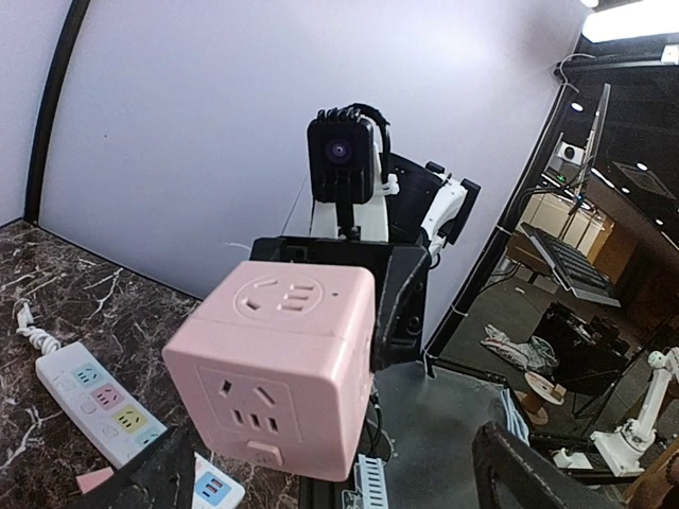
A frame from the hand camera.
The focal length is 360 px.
To move the pink socket cube seen at (267, 363) onto the spot of the white power strip by the shortest path, which way does it go in the image, left or right? Format: JSON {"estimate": "left"}
If you cut the photo in half but wanted to keep the white power strip, which half would you keep, left or right? Format: JSON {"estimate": "left"}
If something moved straight from the lens to each object at the same pace, which trip, to the white power strip or the pink socket cube seen at (267, 363), would be slower? Format: JSON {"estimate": "the white power strip"}
With one ping from a sonar on the camera, would it pick up the echo off the pink socket cube seen at (267, 363) before the one off the white power strip? Format: JSON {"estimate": "yes"}
